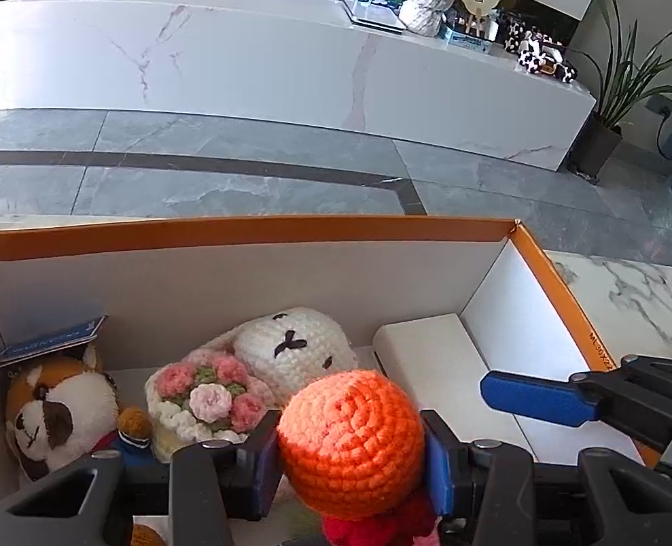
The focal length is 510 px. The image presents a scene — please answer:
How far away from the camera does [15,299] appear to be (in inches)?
8.08

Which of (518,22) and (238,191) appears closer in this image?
(238,191)

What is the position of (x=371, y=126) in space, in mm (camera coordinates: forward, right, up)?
(1383, 97, 410)

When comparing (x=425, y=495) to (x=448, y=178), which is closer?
(x=425, y=495)

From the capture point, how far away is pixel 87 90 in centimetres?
113.6

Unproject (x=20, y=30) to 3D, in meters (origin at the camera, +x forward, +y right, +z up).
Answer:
(0.962, -0.776, 0.603)

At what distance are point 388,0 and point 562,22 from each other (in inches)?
24.58

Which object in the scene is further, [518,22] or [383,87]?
[518,22]

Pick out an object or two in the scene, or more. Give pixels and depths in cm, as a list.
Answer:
- orange crocheted ball (350, 444): 11.6 cm
- small blue card (47, 343): 21.1 cm
- flat white rectangular block (435, 342): 31.5 cm
- brown-and-white plush dog (58, 417): 18.8 cm

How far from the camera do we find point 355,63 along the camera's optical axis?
123.3 cm

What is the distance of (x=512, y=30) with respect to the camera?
142.5cm

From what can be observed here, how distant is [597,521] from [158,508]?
81mm

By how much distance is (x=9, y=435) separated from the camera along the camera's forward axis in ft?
0.619

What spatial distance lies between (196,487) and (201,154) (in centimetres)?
115.1

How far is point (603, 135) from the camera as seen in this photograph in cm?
152.6

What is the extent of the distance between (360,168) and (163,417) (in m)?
1.134

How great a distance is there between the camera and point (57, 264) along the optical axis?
203 millimetres

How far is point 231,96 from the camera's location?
1.246 metres
